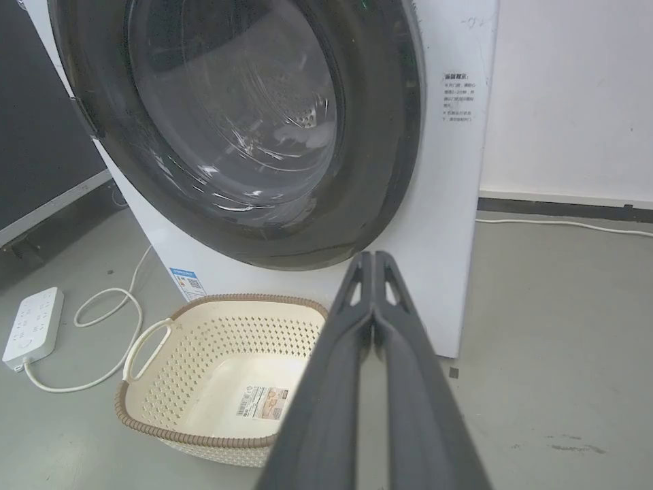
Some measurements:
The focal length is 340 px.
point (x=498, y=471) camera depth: 0.454 m
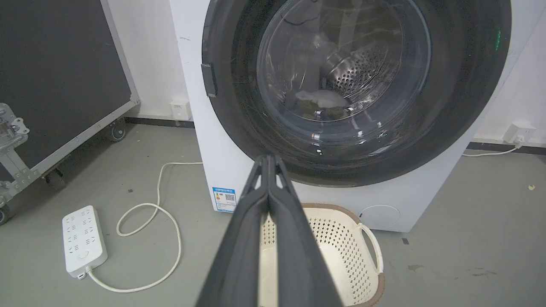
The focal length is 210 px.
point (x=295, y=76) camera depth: 0.432 m
